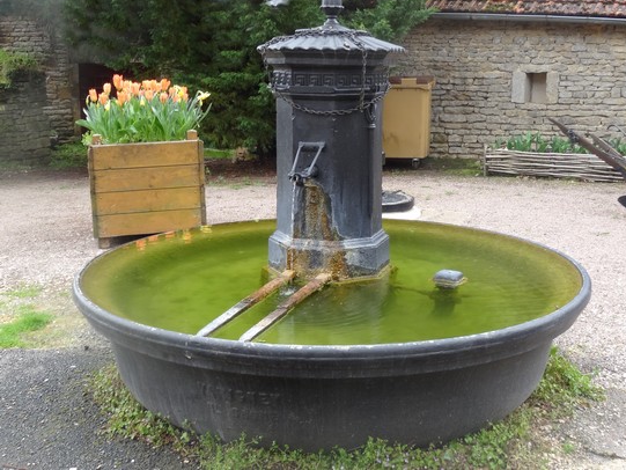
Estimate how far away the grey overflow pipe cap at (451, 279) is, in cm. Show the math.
Endpoints: (432, 279), (467, 279)
True size ≈ 18.6 cm
Size in pixels = 467 − 432 = 35 px
Focal length ≈ 790 px
Distance from the camera = focal length × true size / size in pixels = 790 × 18.6 / 35 = 419.8 cm
